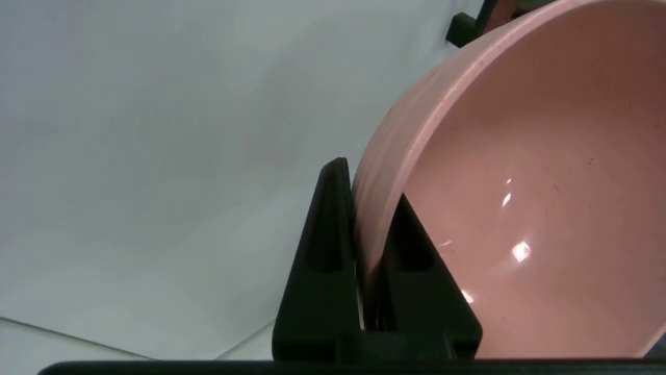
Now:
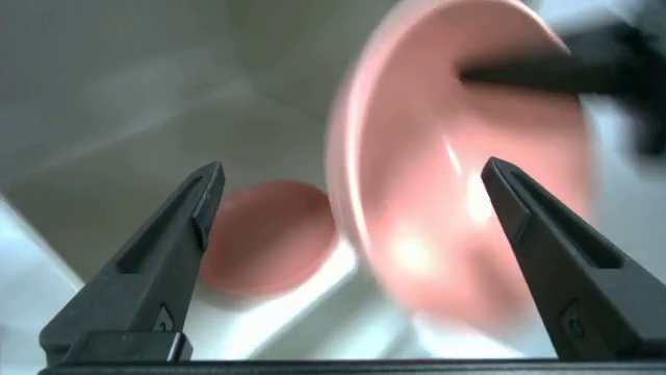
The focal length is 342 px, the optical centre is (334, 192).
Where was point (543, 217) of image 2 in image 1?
on the gripper
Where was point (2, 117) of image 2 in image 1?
out of view
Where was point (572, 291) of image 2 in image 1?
on the gripper
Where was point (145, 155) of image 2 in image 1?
out of view
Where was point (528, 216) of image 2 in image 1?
on the gripper
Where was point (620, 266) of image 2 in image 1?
on the gripper
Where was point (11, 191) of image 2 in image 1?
out of view
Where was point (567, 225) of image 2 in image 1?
on the gripper
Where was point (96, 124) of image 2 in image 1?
out of view
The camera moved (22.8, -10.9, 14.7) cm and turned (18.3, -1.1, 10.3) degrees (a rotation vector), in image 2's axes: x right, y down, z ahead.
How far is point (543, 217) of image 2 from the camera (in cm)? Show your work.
In image 1: it moves with the camera, so can't triangulate
Depth by eye ≈ 10.6 cm
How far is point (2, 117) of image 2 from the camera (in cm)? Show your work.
In image 1: out of view, so can't triangulate
Depth by eye ≈ 43.0 cm
